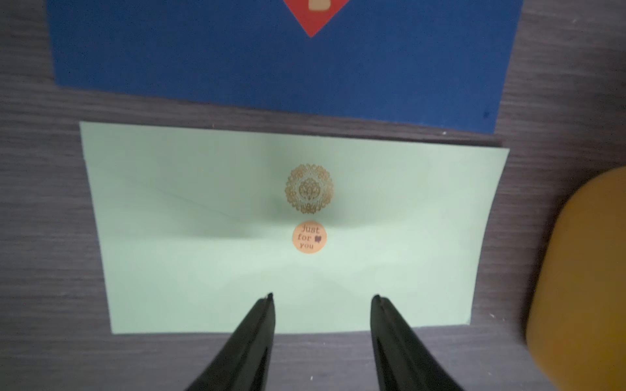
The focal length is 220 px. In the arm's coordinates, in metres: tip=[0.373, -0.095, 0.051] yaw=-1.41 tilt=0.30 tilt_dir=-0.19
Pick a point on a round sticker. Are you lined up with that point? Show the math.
Round sticker: at (309, 234)
Where the gripper would land: (310, 268)
Gap right in the picture ≈ -0.001 m
Gap up in the picture ≈ 0.020 m
Picture right, in the arm's axes = (cos(yaw), sin(yaw)) = (cos(-1.41), sin(-1.41)) = (0.160, -0.987)
Picture up, in the arm's axes = (-sin(yaw), cos(yaw)) = (0.987, 0.160)
Move = gap right × picture right + gap up × picture up = -0.001 × (0.160, -0.987) + 0.020 × (0.987, 0.160) = (0.020, 0.004) m
Target = tip + move = (0.373, -0.095) + (0.020, 0.004) = (0.393, -0.091) m
Length of the move = √(0.020² + 0.004²) = 0.02040 m
Lined up (within 0.02 m)? 0.02040 ≥ 0.02, so no
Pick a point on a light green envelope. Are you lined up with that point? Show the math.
Light green envelope: at (196, 217)
Where the gripper would land: (310, 268)
Gap right in the picture ≈ -0.062 m
Gap up in the picture ≈ 0.032 m
Picture right, in the arm's axes = (cos(yaw), sin(yaw)) = (cos(-1.41), sin(-1.41)) = (0.160, -0.987)
Picture up, in the arm's axes = (-sin(yaw), cos(yaw)) = (0.987, 0.160)
Move = gap right × picture right + gap up × picture up = -0.062 × (0.160, -0.987) + 0.032 × (0.987, 0.160) = (0.022, 0.066) m
Target = tip + move = (0.373, -0.095) + (0.022, 0.066) = (0.395, -0.029) m
Length of the move = √(0.022² + 0.066²) = 0.070 m
Lined up (within 0.02 m)? 0.070 ≥ 0.02, so no
